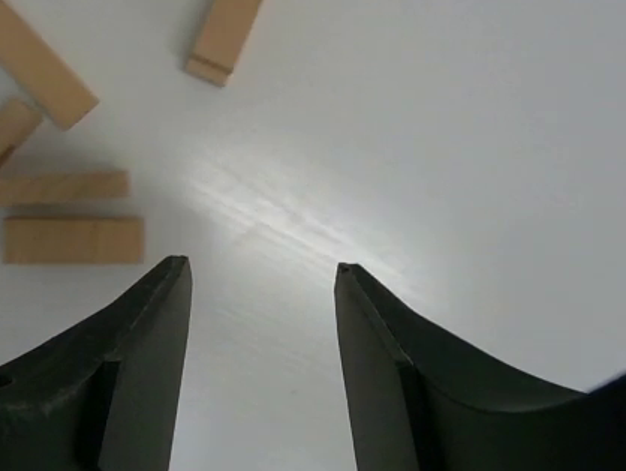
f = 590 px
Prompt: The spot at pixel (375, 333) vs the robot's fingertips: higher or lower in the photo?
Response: In the photo, the spot at pixel (375, 333) appears lower than the robot's fingertips.

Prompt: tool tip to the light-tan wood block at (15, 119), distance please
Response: Looks like 0.213 m.

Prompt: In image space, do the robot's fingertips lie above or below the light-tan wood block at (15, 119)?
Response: The robot's fingertips appear below the light-tan wood block at (15, 119) in the picture.

